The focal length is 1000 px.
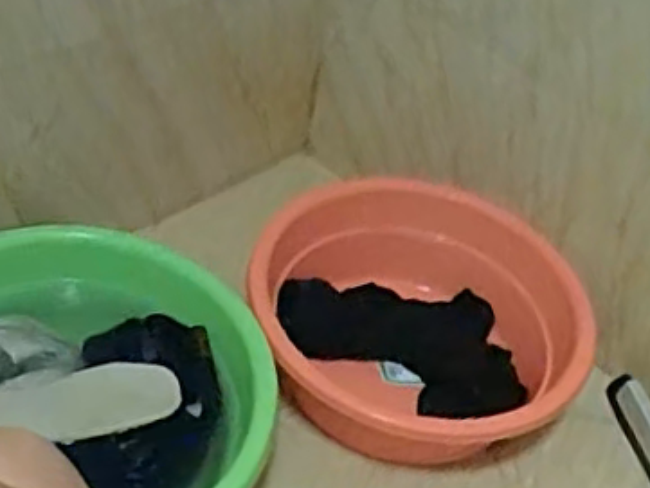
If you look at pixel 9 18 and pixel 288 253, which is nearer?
pixel 9 18

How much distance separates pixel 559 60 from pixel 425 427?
0.382 meters

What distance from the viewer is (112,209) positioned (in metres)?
1.170

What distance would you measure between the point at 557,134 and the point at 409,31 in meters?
0.191

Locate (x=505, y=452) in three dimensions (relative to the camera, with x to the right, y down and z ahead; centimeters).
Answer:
(18.0, 21.0, 101.9)

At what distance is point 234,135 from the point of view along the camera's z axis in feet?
3.746

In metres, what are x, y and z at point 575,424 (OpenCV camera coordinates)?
(0.254, 0.183, 1.035)

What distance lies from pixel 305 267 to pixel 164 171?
0.203 metres

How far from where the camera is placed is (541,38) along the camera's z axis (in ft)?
3.241

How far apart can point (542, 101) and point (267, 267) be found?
335 mm

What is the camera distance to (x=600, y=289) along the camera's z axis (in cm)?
106.4

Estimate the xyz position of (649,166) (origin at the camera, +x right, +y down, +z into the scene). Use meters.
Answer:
(0.313, -0.075, 0.984)

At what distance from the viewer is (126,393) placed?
0.892 meters

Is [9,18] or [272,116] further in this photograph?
[272,116]

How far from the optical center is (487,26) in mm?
1019

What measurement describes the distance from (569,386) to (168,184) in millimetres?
510

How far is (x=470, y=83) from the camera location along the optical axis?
107.3 centimetres

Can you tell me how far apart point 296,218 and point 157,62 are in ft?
0.737

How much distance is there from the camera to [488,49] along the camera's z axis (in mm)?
1034

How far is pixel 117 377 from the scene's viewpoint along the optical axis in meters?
0.900

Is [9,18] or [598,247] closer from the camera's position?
[9,18]
